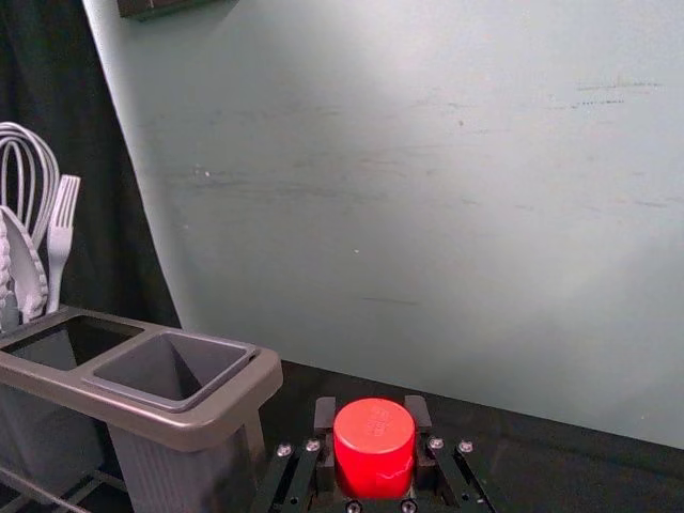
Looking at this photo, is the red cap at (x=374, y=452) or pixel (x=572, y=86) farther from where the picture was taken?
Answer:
pixel (x=572, y=86)
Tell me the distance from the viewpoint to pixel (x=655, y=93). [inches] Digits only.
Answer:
19.9
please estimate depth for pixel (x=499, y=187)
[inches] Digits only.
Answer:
24.4
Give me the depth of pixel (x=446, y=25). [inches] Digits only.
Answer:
22.8
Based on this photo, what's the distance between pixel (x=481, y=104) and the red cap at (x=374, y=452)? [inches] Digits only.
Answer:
22.6
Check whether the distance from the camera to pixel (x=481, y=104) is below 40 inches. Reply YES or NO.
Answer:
YES
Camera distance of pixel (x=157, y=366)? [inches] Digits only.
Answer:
8.7
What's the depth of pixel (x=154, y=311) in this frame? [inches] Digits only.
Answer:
35.6
